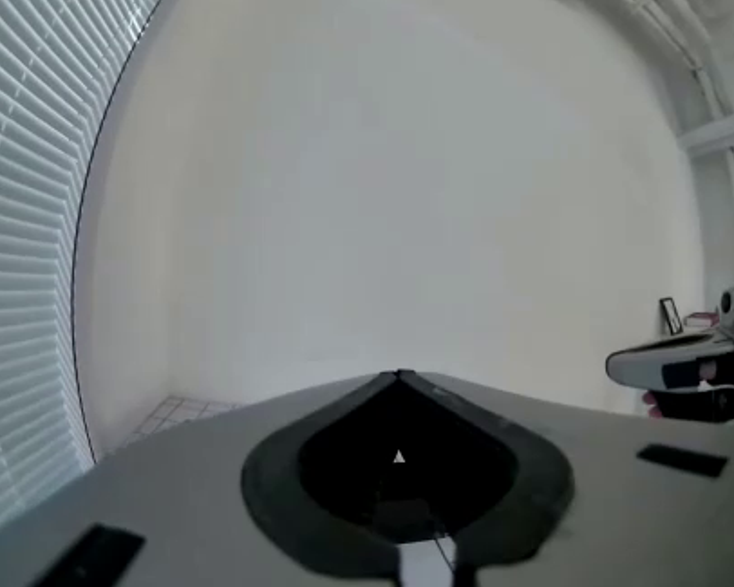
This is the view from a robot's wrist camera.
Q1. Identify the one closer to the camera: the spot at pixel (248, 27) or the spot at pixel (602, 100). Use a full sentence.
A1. When the spot at pixel (248, 27) and the spot at pixel (602, 100) are compared by distance to the camera, the closer is the spot at pixel (248, 27).

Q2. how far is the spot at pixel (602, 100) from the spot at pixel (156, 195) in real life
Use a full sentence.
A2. The actual distance between the spot at pixel (156, 195) and the spot at pixel (602, 100) is close to 176.6 centimetres.

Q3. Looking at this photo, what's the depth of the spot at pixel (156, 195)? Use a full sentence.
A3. The range from the camera to the spot at pixel (156, 195) is 49.4 centimetres.

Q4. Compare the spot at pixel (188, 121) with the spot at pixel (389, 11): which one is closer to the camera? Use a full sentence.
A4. For the spot at pixel (188, 121) versus the spot at pixel (389, 11), closer to the camera is the spot at pixel (188, 121).

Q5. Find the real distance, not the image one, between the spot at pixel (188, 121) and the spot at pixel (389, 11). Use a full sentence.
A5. The segment joining the spot at pixel (188, 121) and the spot at pixel (389, 11) has a length of 75.2 centimetres.

